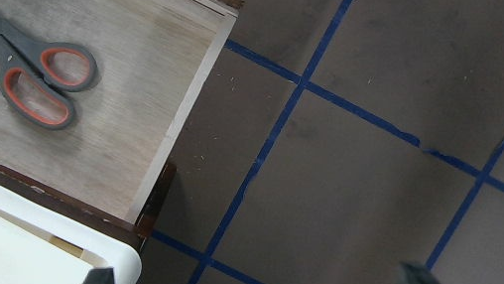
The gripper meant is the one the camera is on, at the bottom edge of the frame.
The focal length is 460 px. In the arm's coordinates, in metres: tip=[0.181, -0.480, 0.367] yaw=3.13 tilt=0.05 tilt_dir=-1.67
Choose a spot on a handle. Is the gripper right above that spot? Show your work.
Handle: at (28, 93)
Where the gripper would land: (230, 141)
Offset right in the image ≈ -0.177 m
Offset up in the image ≈ 0.061 m
Image right, in the arm's axes = (cos(yaw), sin(yaw)) = (cos(3.13), sin(3.13)) = (-1.000, 0.012)
Image up, in the arm's axes = (-sin(yaw), cos(yaw)) = (-0.012, -1.000)
Move = offset right × image right + offset up × image up = -0.177 × (-1.000, 0.012) + 0.061 × (-0.012, -1.000) = (0.176, -0.063) m
Goal = tip + move = (0.181, -0.480) + (0.176, -0.063) = (0.357, -0.543) m
Distance to move = √(0.176² + (-0.063)²) = 0.187 m
Lined up (within 0.02 m)? 0.187 ≥ 0.02, so no
